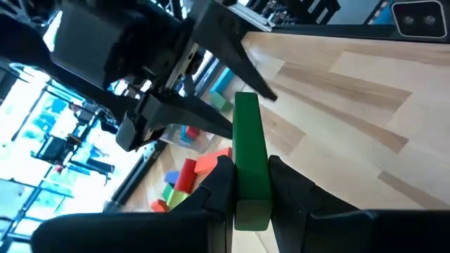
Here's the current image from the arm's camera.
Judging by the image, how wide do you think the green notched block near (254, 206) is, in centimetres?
approx. 1.4cm
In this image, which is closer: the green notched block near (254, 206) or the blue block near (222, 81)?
the green notched block
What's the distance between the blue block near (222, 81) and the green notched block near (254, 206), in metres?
approx. 0.450m
